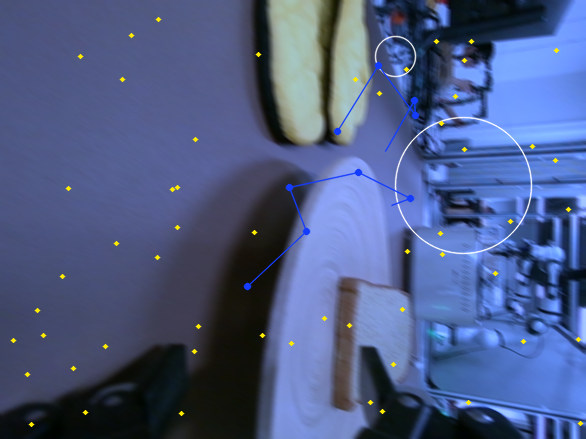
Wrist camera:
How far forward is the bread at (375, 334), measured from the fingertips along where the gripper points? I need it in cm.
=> Roughly 15.2 centimeters.
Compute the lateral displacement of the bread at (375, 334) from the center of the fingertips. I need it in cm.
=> From here, 8.2 centimeters right.
